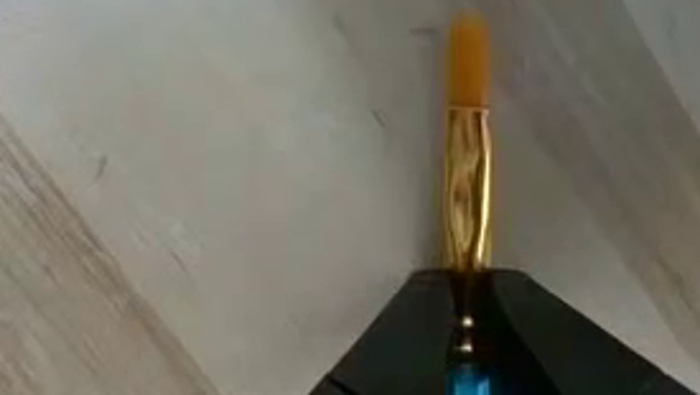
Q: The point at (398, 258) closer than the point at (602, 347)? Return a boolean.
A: False
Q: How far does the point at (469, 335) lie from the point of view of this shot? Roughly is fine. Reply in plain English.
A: It's about 0.10m away.
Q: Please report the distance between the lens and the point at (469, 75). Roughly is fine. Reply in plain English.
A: About 0.10m.
